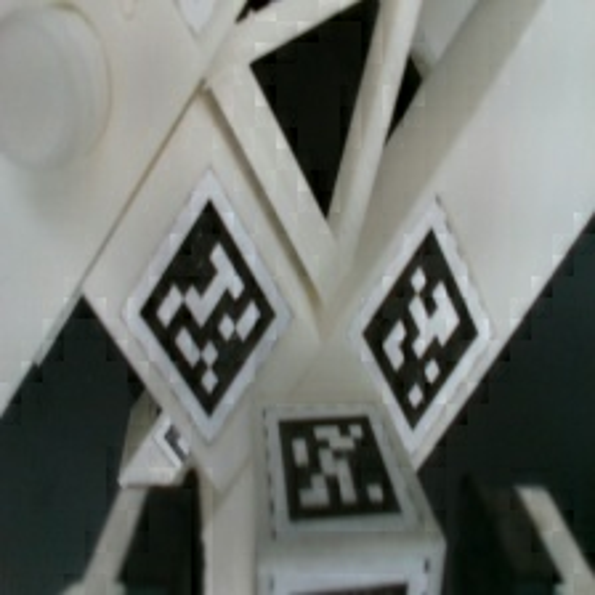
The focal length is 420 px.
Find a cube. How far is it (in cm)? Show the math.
Position in the image: (341, 506)
Edges: (258, 499), (423, 499)
Apparent span = 423 - 258 = 165 px
Physical span ≈ 3.2 cm
Distance from the camera = focal length * physical span / apparent span = 420 * 3.2 / 165 = 8.1 cm
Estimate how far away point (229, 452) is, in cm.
10.2
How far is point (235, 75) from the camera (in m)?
0.092
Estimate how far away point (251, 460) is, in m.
0.103
